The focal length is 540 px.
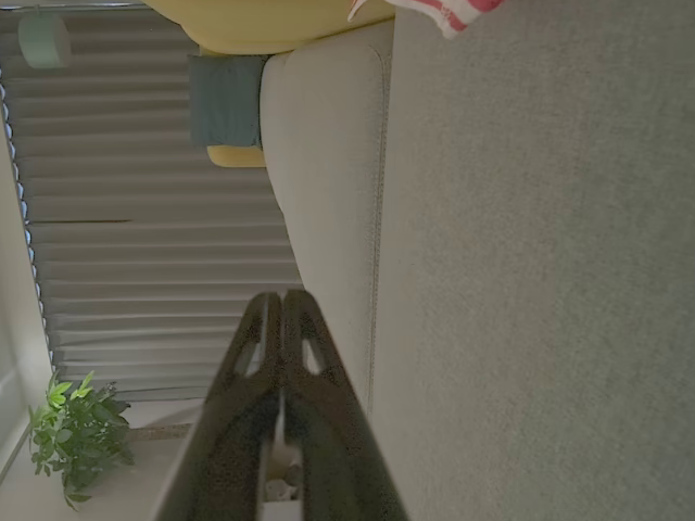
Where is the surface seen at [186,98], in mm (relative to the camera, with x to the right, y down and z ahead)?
(-1096, -1107, 3547)

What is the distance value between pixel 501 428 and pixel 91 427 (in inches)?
146.32

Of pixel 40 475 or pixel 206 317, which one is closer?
pixel 40 475

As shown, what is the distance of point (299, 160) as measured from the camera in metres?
1.068

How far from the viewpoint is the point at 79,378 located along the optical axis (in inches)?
161.53

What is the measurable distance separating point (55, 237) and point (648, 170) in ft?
13.770

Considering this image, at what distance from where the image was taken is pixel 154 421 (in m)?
3.909

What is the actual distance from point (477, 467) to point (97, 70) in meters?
3.828

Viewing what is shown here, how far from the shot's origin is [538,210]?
0.206 metres

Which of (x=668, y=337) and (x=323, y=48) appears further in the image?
(x=323, y=48)

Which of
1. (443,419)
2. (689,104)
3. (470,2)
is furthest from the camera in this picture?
(443,419)

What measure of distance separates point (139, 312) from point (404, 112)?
13.274ft

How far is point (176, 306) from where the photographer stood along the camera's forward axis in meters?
4.051

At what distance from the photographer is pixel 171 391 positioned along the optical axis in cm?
427.7

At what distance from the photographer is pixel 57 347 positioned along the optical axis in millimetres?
3989

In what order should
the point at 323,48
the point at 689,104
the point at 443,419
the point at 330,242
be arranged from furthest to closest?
1. the point at 323,48
2. the point at 330,242
3. the point at 443,419
4. the point at 689,104

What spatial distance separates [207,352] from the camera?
4163 mm

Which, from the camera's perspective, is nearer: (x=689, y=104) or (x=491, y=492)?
(x=689, y=104)

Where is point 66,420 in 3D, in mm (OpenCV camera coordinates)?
(-1834, 1054, 3288)

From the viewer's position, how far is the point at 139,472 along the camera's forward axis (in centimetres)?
344.4

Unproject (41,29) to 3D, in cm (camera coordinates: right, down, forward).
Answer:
(-175.2, -133.4, 287.7)

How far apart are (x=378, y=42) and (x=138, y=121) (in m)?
3.351

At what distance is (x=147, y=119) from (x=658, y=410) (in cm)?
383.7
